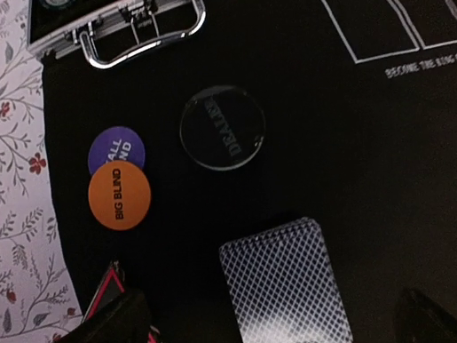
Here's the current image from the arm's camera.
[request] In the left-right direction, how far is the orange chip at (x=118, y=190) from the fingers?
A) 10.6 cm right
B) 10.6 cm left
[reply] B)
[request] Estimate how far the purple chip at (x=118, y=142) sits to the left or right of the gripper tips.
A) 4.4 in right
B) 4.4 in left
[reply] B)
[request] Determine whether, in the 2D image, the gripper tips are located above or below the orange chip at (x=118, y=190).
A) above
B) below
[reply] B)
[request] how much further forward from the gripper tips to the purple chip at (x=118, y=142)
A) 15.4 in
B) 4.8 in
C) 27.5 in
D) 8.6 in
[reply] B)
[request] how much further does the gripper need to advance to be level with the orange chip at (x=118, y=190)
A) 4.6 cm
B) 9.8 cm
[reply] B)
